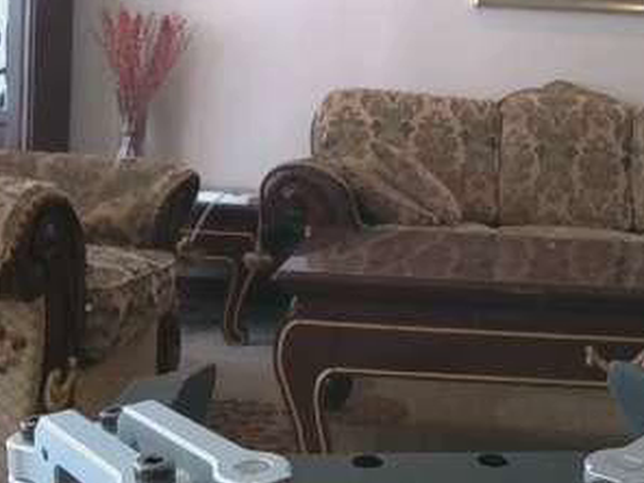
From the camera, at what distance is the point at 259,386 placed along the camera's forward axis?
8.503 feet

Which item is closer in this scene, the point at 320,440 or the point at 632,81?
the point at 320,440

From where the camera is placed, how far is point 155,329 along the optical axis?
2362mm

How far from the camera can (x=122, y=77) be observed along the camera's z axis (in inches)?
141.59

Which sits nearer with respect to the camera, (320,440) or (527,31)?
(320,440)

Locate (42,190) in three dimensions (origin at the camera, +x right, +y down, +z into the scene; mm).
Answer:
(-479, -89, 1495)

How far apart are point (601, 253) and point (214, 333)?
160.1cm

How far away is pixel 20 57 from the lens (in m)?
3.413

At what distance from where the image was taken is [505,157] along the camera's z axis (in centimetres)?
338.9

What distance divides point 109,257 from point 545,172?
1943 millimetres

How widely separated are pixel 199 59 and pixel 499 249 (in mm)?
2072

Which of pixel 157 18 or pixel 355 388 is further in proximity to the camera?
pixel 157 18

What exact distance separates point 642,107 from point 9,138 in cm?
250.9

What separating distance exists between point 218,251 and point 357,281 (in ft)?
4.570

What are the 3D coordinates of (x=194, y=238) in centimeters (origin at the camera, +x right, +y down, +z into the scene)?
(-43.8, -1.4, 300.1)

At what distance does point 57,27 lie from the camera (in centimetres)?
360.8

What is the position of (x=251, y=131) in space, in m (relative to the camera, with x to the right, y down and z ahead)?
(-0.308, -0.484, 3.765)

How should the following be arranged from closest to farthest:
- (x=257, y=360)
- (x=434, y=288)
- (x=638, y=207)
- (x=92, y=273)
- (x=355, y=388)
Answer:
(x=434, y=288) → (x=92, y=273) → (x=355, y=388) → (x=257, y=360) → (x=638, y=207)

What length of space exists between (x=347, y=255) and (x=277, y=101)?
6.496 feet

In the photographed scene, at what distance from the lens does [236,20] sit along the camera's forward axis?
12.170ft

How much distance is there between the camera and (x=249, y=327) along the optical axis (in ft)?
10.914

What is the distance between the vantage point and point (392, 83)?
3681 mm

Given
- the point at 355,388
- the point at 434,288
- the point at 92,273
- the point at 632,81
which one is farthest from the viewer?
the point at 632,81
